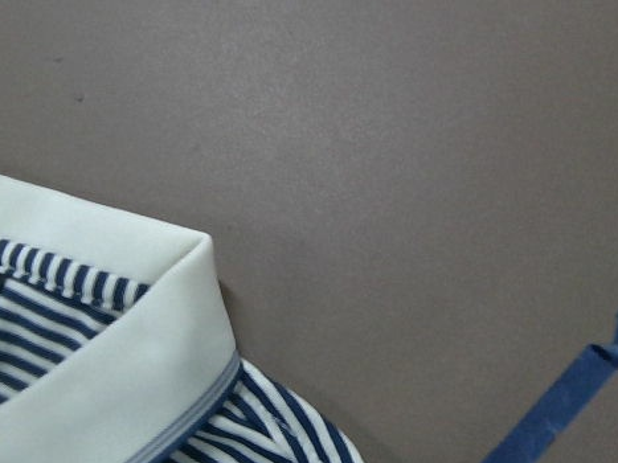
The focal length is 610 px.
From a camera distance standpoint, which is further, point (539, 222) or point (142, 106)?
point (142, 106)

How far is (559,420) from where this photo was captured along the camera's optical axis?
17.0 cm

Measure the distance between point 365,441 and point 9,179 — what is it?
5.78 inches

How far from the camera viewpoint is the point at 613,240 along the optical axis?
0.186 metres

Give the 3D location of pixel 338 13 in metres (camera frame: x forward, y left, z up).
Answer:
(0.226, -0.011, 0.081)

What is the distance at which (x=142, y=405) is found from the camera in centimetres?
17.7

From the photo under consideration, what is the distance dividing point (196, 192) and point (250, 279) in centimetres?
3.7

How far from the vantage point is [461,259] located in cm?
18.9

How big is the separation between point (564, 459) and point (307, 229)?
0.099m

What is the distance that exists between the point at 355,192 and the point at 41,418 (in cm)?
11.8

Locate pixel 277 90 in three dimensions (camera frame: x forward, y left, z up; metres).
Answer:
(0.218, 0.011, 0.050)

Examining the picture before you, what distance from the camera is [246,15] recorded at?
0.757 ft

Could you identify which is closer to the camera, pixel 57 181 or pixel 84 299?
pixel 84 299

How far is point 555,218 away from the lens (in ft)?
0.625

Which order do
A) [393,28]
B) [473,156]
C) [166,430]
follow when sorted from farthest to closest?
[393,28] > [473,156] > [166,430]

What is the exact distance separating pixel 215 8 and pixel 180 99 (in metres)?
0.041

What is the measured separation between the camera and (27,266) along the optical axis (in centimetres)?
19.7

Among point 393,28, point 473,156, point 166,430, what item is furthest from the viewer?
point 393,28

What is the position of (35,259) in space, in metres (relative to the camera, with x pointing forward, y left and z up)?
(0.197, 0.088, -0.009)

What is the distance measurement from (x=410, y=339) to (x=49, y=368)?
113mm

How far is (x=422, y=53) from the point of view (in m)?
0.216

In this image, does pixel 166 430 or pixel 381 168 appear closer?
pixel 166 430

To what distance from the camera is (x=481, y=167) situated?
0.199 meters
